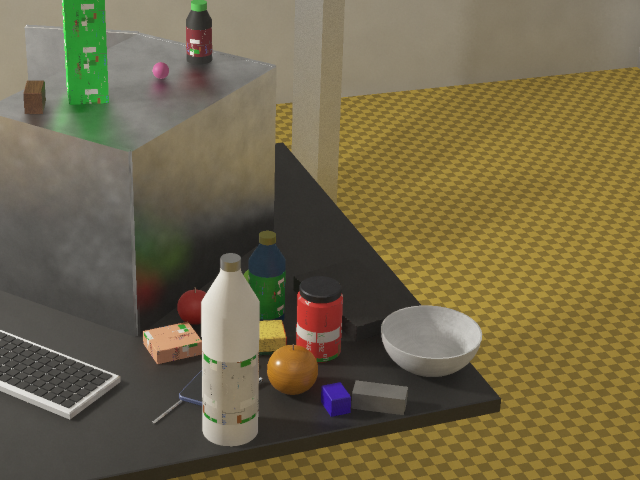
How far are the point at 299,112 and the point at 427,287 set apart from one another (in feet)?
2.431

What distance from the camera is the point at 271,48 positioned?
548.2 cm

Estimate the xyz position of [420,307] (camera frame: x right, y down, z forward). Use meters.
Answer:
(0.175, 0.118, 2.503)

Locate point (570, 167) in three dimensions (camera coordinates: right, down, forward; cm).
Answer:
(90.2, -26.1, 516.4)

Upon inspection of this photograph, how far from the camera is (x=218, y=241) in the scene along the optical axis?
2679mm

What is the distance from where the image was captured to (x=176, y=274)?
8.445 ft

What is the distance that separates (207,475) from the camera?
3.516 meters

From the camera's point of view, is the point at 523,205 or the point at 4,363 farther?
the point at 523,205

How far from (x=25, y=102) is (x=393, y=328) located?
742 mm

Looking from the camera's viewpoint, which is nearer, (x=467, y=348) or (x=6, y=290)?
(x=467, y=348)

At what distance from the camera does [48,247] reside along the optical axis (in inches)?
99.52

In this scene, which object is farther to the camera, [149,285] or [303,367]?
[149,285]

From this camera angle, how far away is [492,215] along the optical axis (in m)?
4.807

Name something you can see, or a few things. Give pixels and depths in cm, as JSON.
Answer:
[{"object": "block", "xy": [379, 397], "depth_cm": 231.8}, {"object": "box", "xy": [172, 342], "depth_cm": 244.9}]

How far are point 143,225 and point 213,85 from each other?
328 mm

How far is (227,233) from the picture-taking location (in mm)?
2701

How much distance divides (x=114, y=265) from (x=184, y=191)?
0.183 metres

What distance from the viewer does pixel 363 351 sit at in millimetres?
2491
